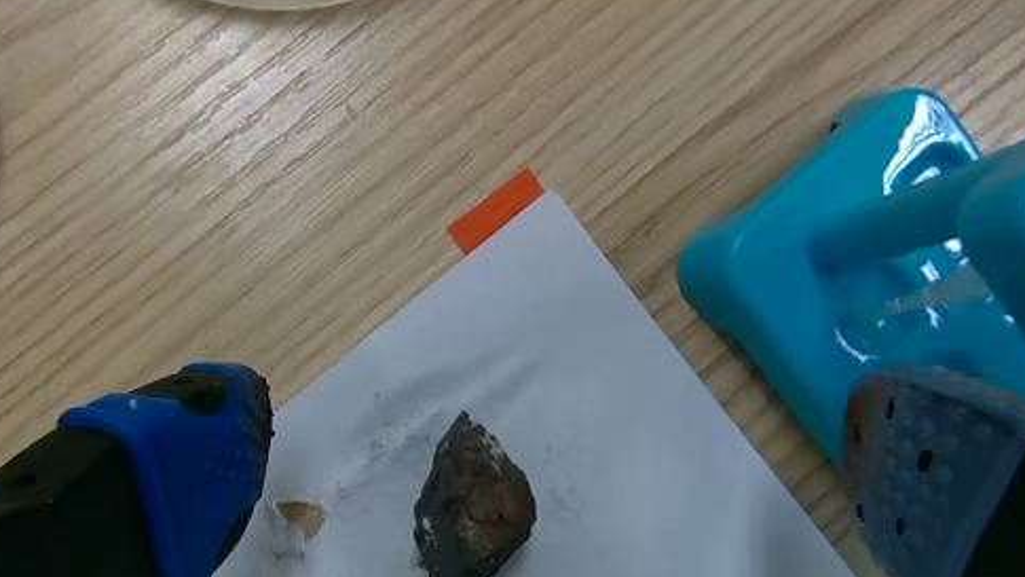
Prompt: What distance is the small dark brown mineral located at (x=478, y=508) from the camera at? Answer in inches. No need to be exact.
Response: Roughly 5in

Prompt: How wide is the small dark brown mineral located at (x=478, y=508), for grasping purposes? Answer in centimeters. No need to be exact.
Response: Roughly 2cm

